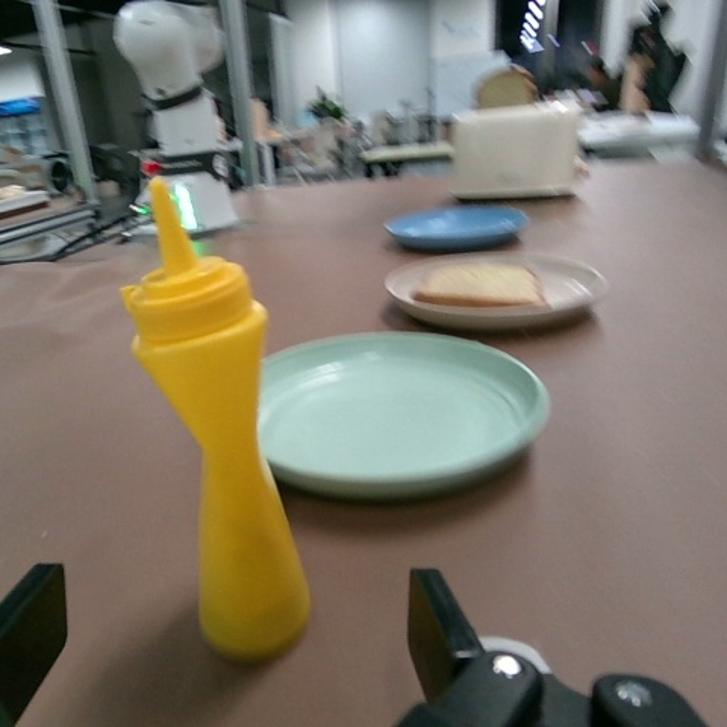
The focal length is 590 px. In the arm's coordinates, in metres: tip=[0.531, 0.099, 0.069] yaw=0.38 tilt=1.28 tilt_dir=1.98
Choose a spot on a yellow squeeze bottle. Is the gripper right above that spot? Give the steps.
Yellow squeeze bottle: pixel (202, 324)
Spot straight below the gripper: below the image
Offset right in the image ≈ -0.004 m
Offset up in the image ≈ 0.034 m
Image right, in the arm's axes = (cos(yaw), sin(yaw)) = (cos(0.38), sin(0.38)) = (0.929, 0.371)
Image up, in the arm's axes = (-sin(yaw), cos(yaw)) = (-0.371, 0.929)
Move = offset right × image right + offset up × image up = -0.004 × (0.929, 0.371) + 0.034 × (-0.371, 0.929) = (-0.016, 0.030) m
New position = tip + move = (0.531, 0.099) + (-0.016, 0.030) = (0.515, 0.129) m
Length of the move = √((-0.016)² + 0.030²) = 0.034 m
Lined up (within 0.02 m)? 0.034 ≥ 0.02, so no
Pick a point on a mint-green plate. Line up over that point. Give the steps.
Mint-green plate: pixel (370, 415)
Spot straight below the gripper: below the image
Offset right in the image ≈ 0.063 m
Offset up in the image ≈ 0.209 m
Image right, in the arm's axes = (cos(yaw), sin(yaw)) = (cos(0.38), sin(0.38)) = (0.929, 0.371)
Image up, in the arm's axes = (-sin(yaw), cos(yaw)) = (-0.371, 0.929)
Move = offset right × image right + offset up × image up = 0.063 × (0.929, 0.371) + 0.209 × (-0.371, 0.929) = (-0.019, 0.218) m
New position = tip + move = (0.531, 0.099) + (-0.019, 0.218) = (0.512, 0.317) m
Length of the move = √((-0.019)² + 0.218²) = 0.219 m
Lined up before moving (within 0.02 m)? 0.219 ≥ 0.02, so no
